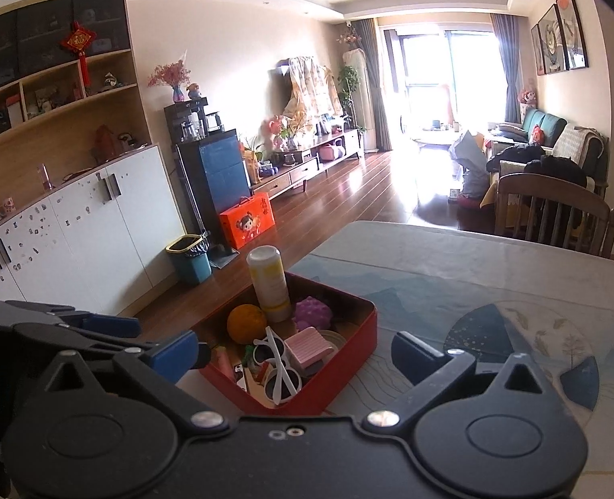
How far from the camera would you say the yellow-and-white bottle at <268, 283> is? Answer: ~0.393 metres
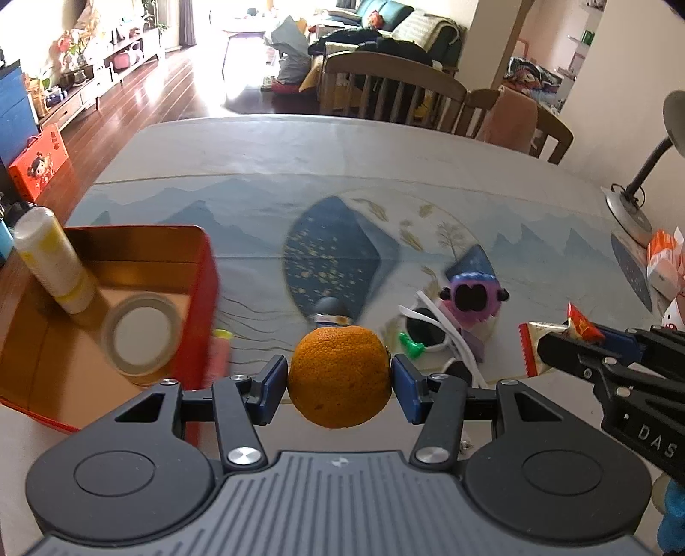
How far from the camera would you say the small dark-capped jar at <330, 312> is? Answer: ~0.288 metres
